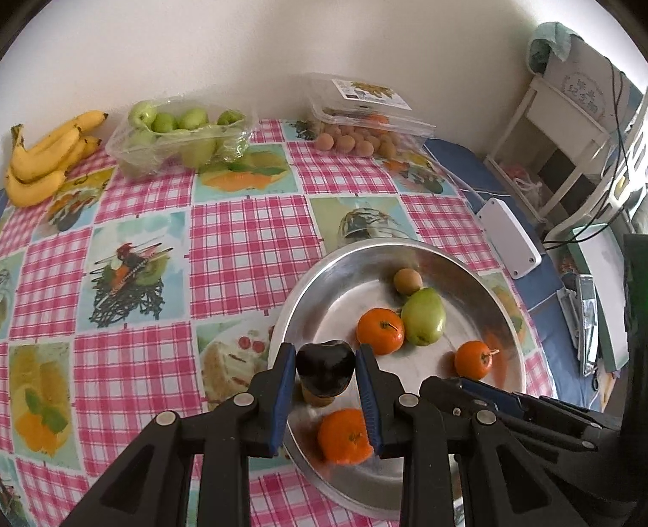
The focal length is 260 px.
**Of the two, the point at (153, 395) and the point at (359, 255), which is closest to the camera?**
The point at (153, 395).

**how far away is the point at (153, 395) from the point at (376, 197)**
0.306m.

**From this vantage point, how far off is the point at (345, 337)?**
0.204m.

